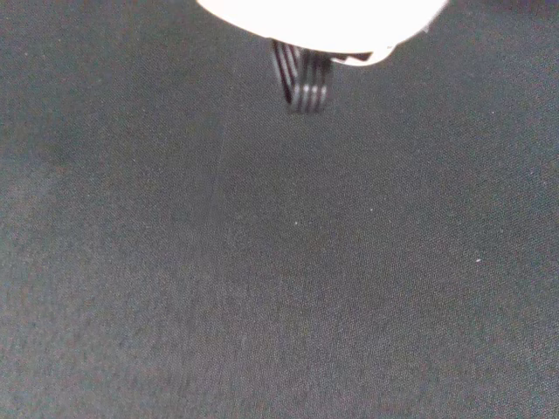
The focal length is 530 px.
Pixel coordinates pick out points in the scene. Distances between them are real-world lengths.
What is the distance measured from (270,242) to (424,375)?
7.8 centimetres

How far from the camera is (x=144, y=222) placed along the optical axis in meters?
0.219

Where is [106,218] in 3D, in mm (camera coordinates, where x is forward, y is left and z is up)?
(220, 72, -3)

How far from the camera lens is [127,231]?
0.720 ft

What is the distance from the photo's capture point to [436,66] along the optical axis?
0.690ft

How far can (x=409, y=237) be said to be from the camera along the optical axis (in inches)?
8.15

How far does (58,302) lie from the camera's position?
22.0 centimetres

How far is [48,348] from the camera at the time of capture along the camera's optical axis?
219mm

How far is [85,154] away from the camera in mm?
222

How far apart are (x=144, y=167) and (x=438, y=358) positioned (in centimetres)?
13.8

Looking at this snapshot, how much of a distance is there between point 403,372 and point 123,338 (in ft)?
0.364

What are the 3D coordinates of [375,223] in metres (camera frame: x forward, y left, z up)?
(0.209, -0.036, -0.005)

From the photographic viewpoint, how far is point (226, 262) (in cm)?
21.4

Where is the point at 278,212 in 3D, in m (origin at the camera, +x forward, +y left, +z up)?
(0.213, 0.002, -0.001)

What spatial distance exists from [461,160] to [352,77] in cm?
5.3

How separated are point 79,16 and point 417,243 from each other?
0.546 feet

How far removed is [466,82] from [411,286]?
0.270ft

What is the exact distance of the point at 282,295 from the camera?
0.211 meters
